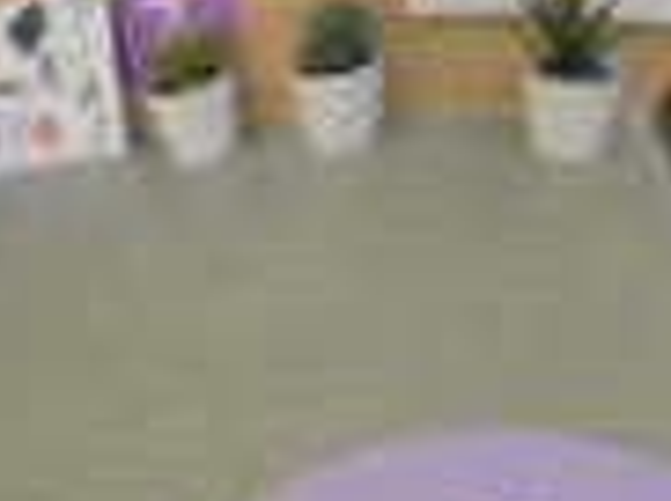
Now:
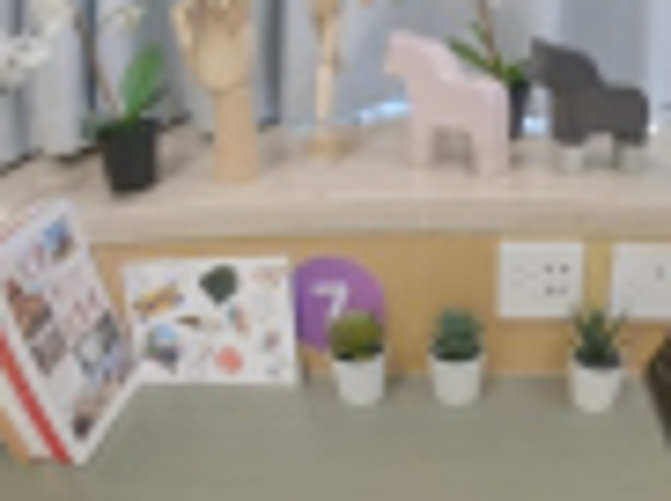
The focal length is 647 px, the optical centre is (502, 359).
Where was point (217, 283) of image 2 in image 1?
[25, 28]
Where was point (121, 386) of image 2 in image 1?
out of view
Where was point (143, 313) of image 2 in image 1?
out of view
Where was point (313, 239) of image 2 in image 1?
out of view
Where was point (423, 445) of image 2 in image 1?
[267, 217]
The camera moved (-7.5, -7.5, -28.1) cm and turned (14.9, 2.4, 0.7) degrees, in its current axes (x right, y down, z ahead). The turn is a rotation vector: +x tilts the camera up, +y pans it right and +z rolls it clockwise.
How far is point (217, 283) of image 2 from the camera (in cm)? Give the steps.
In image 1: (25, 28)
Lens distortion: too large to triangulate
Depth by eye ≈ 66.2 cm
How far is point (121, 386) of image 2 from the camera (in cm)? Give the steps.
In image 1: out of view, so can't triangulate
Depth by eye ≈ 66.1 cm
